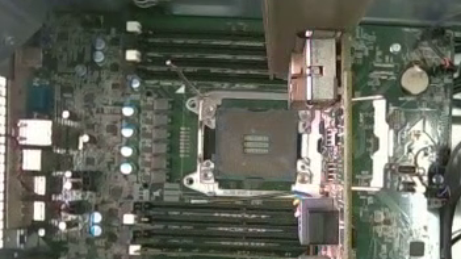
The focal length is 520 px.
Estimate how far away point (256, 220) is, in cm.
37.6
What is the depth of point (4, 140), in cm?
33.4
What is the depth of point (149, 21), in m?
0.37
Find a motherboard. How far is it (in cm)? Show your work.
Pixel: (180, 184)
Endpoints: (28, 222), (436, 222)
Span in the image = 436 - 28 = 408 px
True span ≈ 29.3 cm
Distance = focal length · true span / span in the image = 520 · 29.3 / 408 = 37.3 cm
